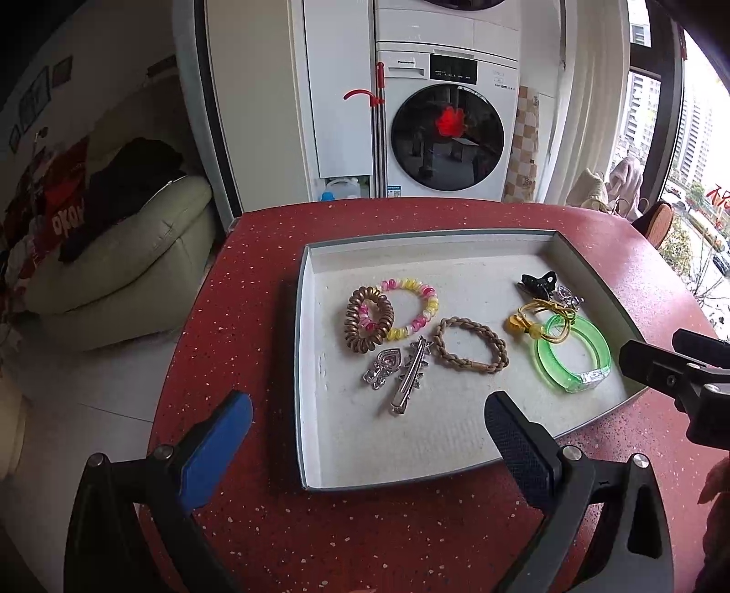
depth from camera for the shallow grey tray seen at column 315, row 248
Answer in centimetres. 25.7 centimetres
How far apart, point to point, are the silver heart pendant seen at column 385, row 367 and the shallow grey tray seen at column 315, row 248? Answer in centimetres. 13.1 centimetres
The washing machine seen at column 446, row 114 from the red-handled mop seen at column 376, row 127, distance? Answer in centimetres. 35.1 centimetres
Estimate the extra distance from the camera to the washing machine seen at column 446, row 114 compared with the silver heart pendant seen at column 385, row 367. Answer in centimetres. 68.8 centimetres
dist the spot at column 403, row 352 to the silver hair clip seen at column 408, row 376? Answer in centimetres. 2.4 centimetres
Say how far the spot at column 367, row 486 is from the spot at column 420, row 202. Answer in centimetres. 37.0 centimetres
